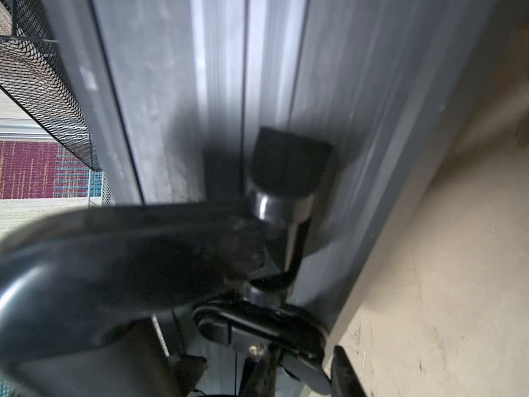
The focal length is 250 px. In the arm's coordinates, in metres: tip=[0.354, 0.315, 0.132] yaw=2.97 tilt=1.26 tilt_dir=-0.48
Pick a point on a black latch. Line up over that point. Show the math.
Black latch: at (258, 328)
Where the gripper would land: (304, 356)
Error right in the image ≈ -0.009 m
Error up in the image ≈ 0.009 m
Image right, in the arm's axes = (cos(yaw), sin(yaw)) = (cos(2.97), sin(2.97)) = (-0.985, 0.171)
Image up, in the arm's axes = (-sin(yaw), cos(yaw)) = (-0.171, -0.985)
Move = error right × image right + error up × image up = -0.009 × (-0.985, 0.171) + 0.009 × (-0.171, -0.985) = (0.007, -0.010) m
Goal = tip + move = (0.354, 0.315) + (0.007, -0.010) = (0.361, 0.305) m
Length of the move = √(0.007² + (-0.010)²) = 0.012 m
Lined up before the move (within 0.02 m)? 0.012 < 0.02, so yes
